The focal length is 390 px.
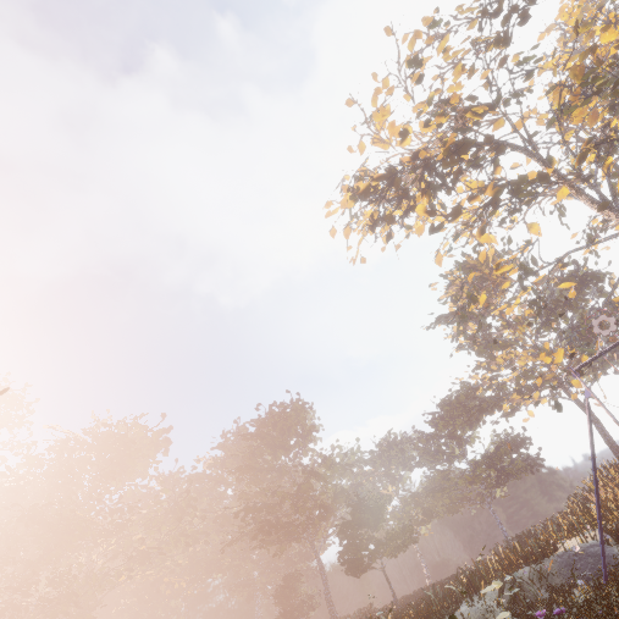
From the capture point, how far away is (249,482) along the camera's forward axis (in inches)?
2041

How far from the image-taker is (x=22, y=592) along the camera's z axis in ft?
107

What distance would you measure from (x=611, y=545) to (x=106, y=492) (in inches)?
2126

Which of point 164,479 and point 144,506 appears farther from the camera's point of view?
point 164,479

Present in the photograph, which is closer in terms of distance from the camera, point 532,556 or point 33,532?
point 532,556

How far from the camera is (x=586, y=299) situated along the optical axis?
40805 millimetres

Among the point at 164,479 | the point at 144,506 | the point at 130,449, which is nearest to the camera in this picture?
the point at 130,449

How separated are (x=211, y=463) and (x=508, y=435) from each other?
46942 mm

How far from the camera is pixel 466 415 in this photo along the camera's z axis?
48055 mm

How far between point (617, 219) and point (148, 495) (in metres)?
81.5

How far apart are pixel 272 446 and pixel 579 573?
40.1m

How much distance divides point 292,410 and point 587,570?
128 feet

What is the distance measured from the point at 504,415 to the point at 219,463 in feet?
153

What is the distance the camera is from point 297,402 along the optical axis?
51.1 meters

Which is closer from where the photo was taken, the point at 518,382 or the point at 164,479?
the point at 518,382

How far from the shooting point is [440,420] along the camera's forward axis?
4723 centimetres

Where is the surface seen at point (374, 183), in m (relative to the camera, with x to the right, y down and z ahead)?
(4.13, -7.70, 24.85)

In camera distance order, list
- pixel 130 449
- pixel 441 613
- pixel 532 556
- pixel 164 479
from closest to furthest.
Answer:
pixel 441 613 → pixel 532 556 → pixel 130 449 → pixel 164 479

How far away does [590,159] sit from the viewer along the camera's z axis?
2458 centimetres

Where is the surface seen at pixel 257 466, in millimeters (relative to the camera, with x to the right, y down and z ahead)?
(-6599, 20399, 49144)

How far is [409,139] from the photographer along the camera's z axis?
25128mm

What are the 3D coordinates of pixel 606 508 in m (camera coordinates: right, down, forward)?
(15.21, 10.21, 18.28)

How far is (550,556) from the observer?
15.9 metres
